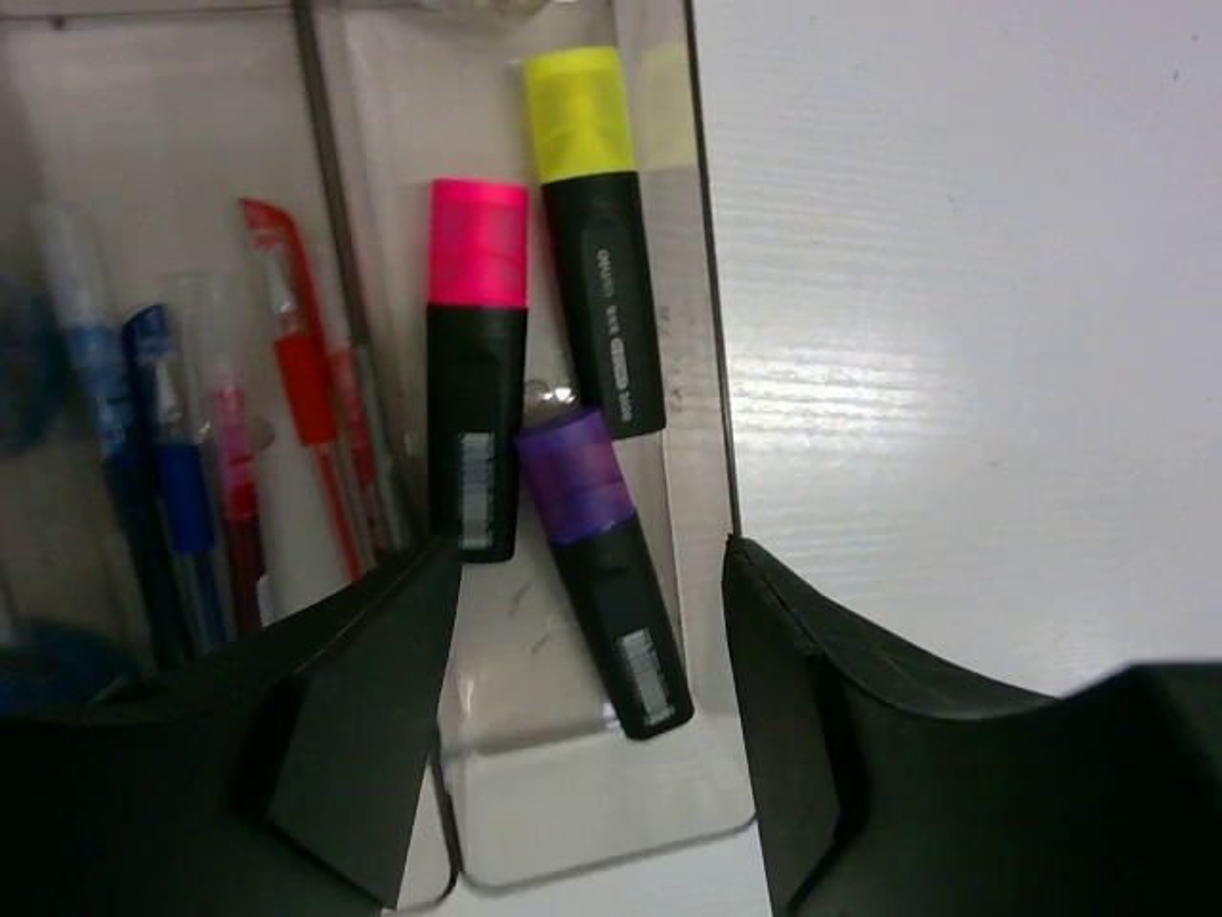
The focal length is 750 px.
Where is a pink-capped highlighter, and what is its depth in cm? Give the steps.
Location: (482, 218)
Endpoints: (473, 562), (479, 182)
Apparent size = √((479 − 473)² + (562 − 182)²) = 380 px
Real size ≈ 10.3 cm
Depth = focal length × real size ÷ apparent size = 750 × 10.3 ÷ 380 = 20.3 cm
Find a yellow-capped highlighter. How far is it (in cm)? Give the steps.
Location: (575, 86)
Endpoints: (569, 49), (627, 437)
Apparent size = √((627 − 569)² + (437 − 49)²) = 392 px
Real size ≈ 10.4 cm
Depth = focal length × real size ÷ apparent size = 750 × 10.4 ÷ 392 = 19.9 cm
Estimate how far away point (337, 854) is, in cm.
8.6
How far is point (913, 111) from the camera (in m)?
0.231
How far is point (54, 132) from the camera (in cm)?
18.7
